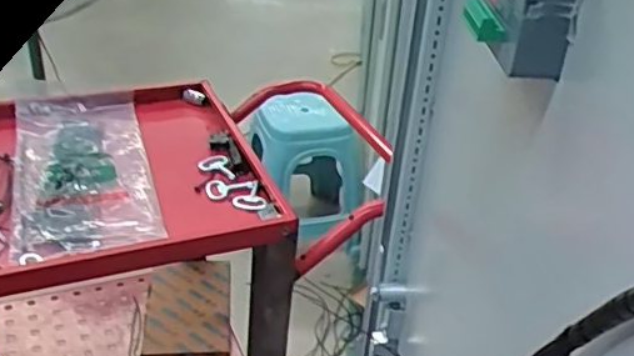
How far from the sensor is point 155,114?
102.2 cm

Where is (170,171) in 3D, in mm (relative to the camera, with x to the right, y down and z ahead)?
(-192, -8, 919)

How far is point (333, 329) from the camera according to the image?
186.2 cm

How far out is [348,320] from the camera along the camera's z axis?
1935mm

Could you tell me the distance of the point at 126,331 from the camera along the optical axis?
1102 mm

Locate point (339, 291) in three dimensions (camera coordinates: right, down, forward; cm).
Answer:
(6.4, 32.2, 198.2)

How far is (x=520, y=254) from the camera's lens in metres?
0.822

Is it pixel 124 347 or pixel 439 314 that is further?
pixel 124 347

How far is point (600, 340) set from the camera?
0.348 meters

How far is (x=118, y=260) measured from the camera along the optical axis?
0.736 metres

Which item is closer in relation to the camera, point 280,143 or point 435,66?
point 435,66

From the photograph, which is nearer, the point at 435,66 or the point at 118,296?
the point at 435,66

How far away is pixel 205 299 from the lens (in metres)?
1.110

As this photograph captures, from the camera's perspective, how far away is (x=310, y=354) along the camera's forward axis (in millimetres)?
1807

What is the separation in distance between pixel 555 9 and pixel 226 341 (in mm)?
774

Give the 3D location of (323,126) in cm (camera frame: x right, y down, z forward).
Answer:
(1.7, -13.6, 185.6)

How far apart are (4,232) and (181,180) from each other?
21.6cm

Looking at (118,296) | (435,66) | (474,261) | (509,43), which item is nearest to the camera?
(509,43)

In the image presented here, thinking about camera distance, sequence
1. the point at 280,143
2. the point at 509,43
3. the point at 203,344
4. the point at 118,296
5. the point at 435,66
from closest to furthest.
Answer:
the point at 509,43, the point at 435,66, the point at 203,344, the point at 118,296, the point at 280,143

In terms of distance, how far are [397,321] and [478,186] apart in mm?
197

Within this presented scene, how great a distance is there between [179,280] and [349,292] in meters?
0.939

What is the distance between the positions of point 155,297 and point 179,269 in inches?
2.28

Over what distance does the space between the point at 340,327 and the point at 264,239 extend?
114.0 centimetres
